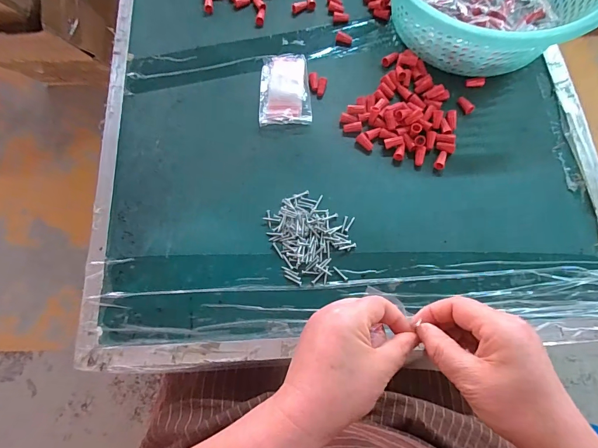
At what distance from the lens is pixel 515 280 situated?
1.262 ft

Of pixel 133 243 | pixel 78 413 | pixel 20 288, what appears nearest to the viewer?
pixel 133 243

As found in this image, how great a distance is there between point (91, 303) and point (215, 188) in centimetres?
18.9

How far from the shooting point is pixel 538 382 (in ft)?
0.753

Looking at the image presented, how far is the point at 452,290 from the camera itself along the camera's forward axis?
1.256ft

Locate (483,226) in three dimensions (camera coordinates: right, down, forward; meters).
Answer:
(0.211, 0.002, 0.403)

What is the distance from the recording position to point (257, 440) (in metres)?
0.233

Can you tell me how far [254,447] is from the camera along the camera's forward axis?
231 millimetres

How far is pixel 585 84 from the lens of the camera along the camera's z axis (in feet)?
4.304

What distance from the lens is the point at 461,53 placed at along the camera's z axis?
1.378ft

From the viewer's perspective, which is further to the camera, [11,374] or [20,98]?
[20,98]

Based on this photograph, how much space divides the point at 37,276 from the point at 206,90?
3.802 ft

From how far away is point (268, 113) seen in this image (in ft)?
1.481

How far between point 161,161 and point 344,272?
0.264 m

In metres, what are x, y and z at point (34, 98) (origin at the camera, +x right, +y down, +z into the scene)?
(-1.017, -0.481, 1.355)

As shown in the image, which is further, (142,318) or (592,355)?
(592,355)

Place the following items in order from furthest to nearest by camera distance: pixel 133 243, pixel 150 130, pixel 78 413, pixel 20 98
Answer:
pixel 20 98 → pixel 78 413 → pixel 150 130 → pixel 133 243

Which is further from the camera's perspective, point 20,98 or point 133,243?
point 20,98

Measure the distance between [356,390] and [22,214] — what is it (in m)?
1.450

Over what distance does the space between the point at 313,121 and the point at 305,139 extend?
0.087 ft

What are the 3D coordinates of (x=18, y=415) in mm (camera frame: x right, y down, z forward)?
(-939, 643, 1184)

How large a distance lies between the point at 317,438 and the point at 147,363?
21.9cm

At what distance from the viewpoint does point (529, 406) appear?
22.5 centimetres
